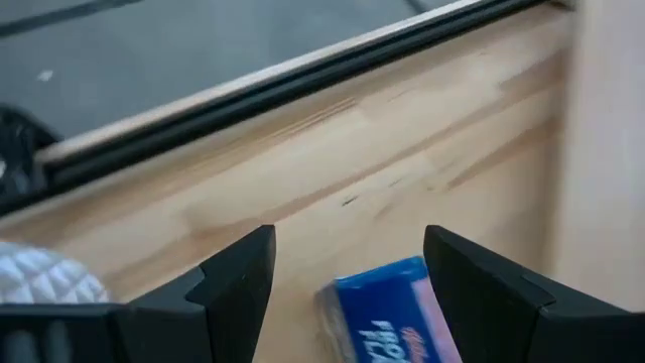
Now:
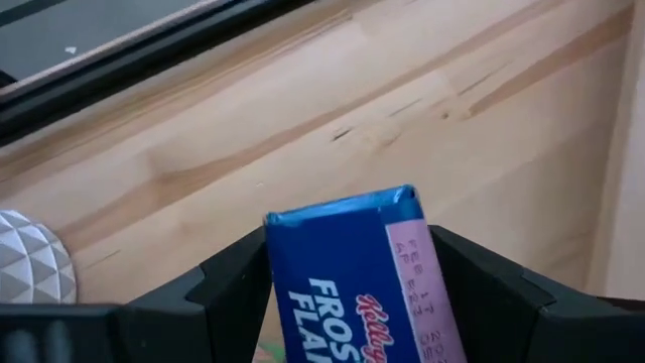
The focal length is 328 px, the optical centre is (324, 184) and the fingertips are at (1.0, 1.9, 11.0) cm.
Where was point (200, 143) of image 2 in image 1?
[233, 203]
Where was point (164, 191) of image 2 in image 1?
[201, 244]
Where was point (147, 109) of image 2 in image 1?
[187, 170]
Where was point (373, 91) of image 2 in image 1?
[374, 165]
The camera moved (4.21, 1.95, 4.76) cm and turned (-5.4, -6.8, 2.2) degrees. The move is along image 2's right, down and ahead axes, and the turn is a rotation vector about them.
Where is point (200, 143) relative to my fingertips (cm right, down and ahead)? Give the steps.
Same point in image 1: (233, 203)
Lens distortion: small
With the camera's turn undone = (233, 203) rotated by (5.4, 6.8, -2.2) degrees = (274, 175)
Parallax in x = 274 - 200 = 74 px
Pixels from centre = 274 - 324 = -50 px
Depth = (focal length * move right - pixels from centre * move ahead) / parallax = (328 * 4.21 - (-50) * 4.76) / 74 = (1380.88 - (-238)) / 74 = 1618.88 / 74 = 21.9 cm
Right of the camera = (x - centre x) * depth / focal length = (200 - 324) * 21.9 / 328 = -8.3 cm
Down from the camera = (y - centre y) * depth / focal length = (143 - 184) * 21.9 / 328 = -2.7 cm
From the fingertips = (right, down, depth) - fingertips = (-8.3, -2.7, 21.9) - (1.0, 1.9, 11.0) = (-9.3, -4.6, 10.9) cm
Between the fingers? no
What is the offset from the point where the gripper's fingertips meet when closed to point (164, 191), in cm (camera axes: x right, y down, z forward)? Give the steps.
Same point in image 1: (201, 244)
Lens distortion: small
With the camera's turn undone = (201, 244) rotated by (5.4, 6.8, -2.2) degrees = (247, 215)
Parallax in x = 247 - 164 = 83 px
Pixels from centre = 247 - 324 = -77 px
Depth = (focal length * move right - pixels from centre * move ahead) / parallax = (328 * 4.21 - (-77) * 4.76) / 83 = (1380.88 - (-366.52)) / 83 = 1747.4 / 83 = 21.1 cm
Right of the camera = (x - centre x) * depth / focal length = (164 - 324) * 21.1 / 328 = -10.3 cm
Down from the camera = (y - centre y) * depth / focal length = (191 - 184) * 21.1 / 328 = 0.5 cm
From the fingertips = (right, down, depth) - fingertips = (-10.3, 0.5, 21.1) - (1.0, 1.9, 11.0) = (-11.3, -1.4, 10.1) cm
Between the fingers? no
